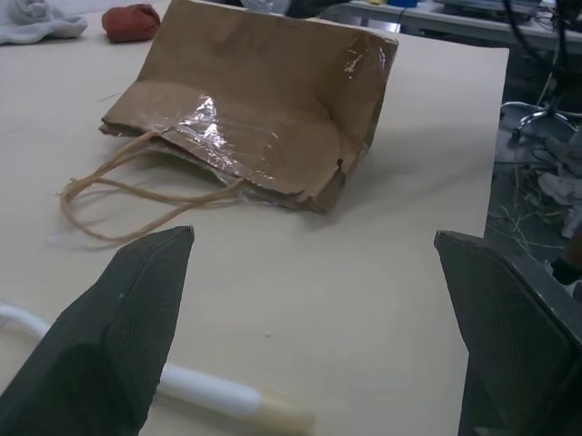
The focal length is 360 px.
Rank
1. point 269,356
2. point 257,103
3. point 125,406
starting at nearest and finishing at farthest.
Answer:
point 125,406 → point 269,356 → point 257,103

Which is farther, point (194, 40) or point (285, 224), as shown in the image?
point (194, 40)

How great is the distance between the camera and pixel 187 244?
96 millimetres

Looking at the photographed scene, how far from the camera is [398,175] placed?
29.2cm

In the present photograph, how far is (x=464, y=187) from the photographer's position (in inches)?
11.15

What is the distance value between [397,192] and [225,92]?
16.2 centimetres

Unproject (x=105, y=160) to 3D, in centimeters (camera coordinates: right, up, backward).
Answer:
(-14.8, 4.7, -28.6)

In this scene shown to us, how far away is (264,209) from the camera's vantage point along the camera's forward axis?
0.812 feet

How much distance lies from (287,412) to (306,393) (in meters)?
0.014

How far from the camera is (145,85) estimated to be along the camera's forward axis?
303 millimetres

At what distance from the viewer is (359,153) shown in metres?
0.253

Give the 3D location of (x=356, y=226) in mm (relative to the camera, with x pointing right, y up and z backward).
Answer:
(43, -5, -237)

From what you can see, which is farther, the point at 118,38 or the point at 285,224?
the point at 118,38

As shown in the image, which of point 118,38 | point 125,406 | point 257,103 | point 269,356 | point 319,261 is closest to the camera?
point 125,406

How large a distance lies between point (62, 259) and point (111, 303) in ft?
0.559

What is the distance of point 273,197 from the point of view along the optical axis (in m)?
0.256

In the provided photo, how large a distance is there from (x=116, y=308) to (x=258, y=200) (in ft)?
0.645

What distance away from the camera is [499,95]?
1.517ft

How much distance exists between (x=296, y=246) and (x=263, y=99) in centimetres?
13.7

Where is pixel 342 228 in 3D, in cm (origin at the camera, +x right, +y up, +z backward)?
(3.4, -0.6, -23.5)

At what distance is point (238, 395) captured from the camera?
0.449ft

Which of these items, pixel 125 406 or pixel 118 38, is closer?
pixel 125 406

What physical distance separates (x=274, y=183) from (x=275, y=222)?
0.112 ft
